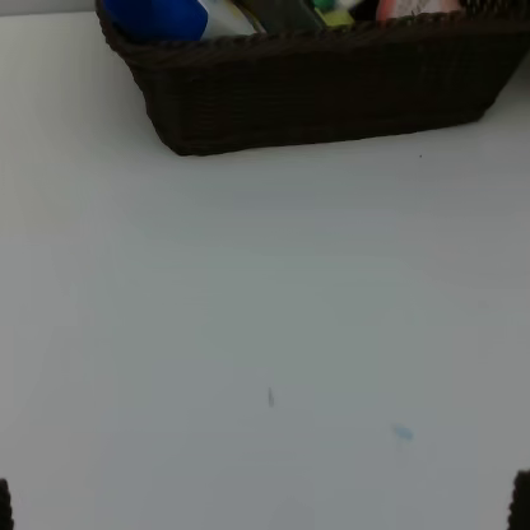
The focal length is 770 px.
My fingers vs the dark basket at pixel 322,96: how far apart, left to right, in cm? 5.3 cm right
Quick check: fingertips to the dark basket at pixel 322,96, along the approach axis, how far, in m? Approx. 0.419 m
